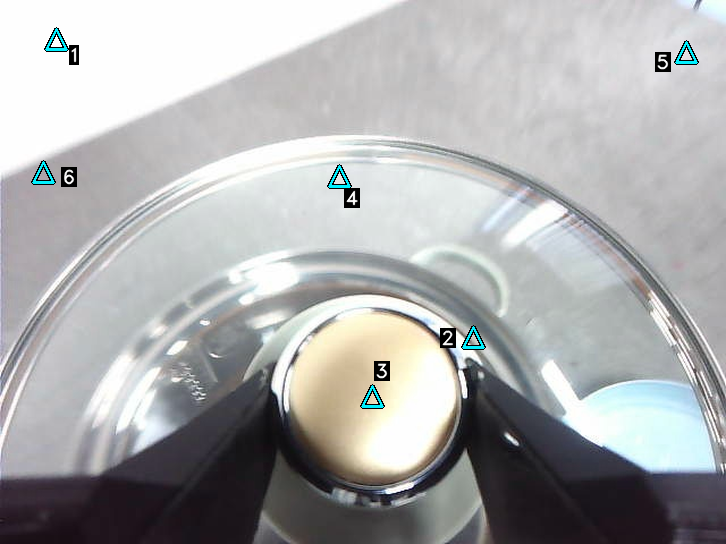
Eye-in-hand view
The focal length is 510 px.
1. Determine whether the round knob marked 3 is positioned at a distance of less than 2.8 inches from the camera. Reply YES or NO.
NO
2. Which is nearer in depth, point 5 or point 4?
point 4
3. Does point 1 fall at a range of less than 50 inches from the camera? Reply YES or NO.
YES
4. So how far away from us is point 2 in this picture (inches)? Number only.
9
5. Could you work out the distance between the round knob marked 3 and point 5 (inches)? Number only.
32
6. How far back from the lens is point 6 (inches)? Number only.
22
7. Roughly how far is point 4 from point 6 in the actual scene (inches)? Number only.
13
